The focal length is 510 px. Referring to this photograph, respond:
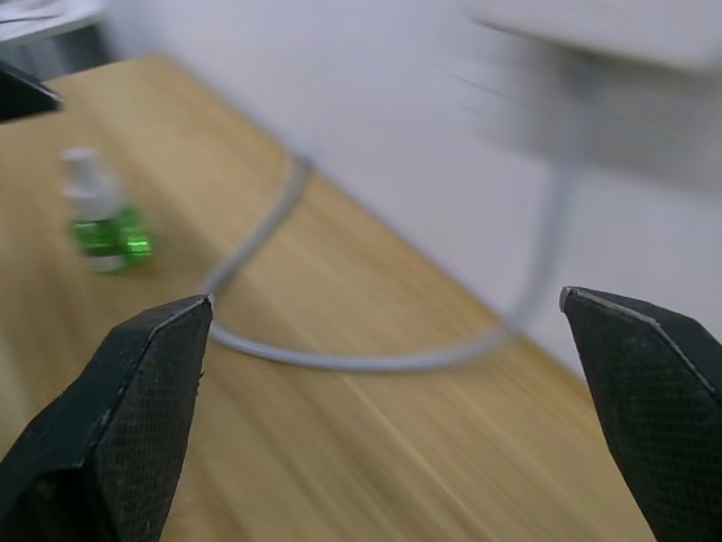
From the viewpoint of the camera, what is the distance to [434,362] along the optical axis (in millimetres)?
274

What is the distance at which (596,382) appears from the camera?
3.52 inches

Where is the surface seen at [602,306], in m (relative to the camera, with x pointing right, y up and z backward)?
(0.042, -0.006, -0.091)

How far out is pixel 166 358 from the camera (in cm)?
7.8

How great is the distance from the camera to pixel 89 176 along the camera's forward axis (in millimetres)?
307

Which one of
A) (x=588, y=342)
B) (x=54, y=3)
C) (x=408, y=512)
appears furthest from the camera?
(x=54, y=3)

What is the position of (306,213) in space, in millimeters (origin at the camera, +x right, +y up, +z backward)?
(-38, 40, -354)

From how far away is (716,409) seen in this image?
65 millimetres

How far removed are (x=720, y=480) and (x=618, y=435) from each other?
18 mm

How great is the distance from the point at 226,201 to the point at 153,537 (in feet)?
1.010

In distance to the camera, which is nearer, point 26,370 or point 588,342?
point 588,342

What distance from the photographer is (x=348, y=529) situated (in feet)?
0.721

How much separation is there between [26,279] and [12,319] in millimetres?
31

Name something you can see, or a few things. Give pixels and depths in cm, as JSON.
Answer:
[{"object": "small green liquid bottle", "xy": [106, 223], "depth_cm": 31.6}]

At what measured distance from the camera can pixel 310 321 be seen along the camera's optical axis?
0.292 meters

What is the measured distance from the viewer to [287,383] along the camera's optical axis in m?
0.264

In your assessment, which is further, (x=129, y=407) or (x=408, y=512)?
(x=408, y=512)

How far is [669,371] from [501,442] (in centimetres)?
18.7
